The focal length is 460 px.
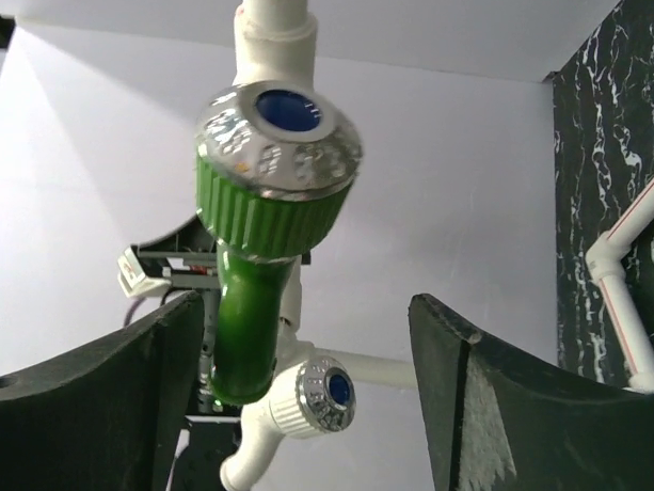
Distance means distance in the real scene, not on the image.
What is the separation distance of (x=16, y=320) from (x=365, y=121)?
63.6 centimetres

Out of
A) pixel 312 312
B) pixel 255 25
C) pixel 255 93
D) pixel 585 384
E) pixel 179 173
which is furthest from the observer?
pixel 179 173

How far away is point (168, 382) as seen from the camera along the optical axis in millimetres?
114

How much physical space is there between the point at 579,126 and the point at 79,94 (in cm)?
80.8

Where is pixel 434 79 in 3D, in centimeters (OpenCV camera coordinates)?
(19.1, -29.4, 81.9)

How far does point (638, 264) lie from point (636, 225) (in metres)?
0.05

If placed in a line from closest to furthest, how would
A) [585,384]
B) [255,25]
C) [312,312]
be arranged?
[585,384] → [255,25] → [312,312]

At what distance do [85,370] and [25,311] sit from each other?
749 mm

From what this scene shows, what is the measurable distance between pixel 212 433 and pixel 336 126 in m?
0.31

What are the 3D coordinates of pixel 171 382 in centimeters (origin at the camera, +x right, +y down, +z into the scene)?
(-3.9, 3.5, 11.7)

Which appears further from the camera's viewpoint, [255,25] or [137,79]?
[137,79]

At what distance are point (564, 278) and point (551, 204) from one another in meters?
0.16

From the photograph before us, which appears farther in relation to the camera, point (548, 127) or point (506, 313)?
point (548, 127)

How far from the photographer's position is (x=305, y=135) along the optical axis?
98 millimetres

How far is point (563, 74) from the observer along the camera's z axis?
0.73 meters

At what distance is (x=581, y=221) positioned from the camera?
62.9 cm

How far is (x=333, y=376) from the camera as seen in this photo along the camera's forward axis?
0.23m

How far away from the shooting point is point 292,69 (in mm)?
185

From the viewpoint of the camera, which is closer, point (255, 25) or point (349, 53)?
point (255, 25)

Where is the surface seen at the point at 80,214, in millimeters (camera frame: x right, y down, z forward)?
(-396, -51, 742)

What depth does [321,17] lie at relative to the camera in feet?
2.40

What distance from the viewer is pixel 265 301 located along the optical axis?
0.12m

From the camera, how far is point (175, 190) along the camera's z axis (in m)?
0.76
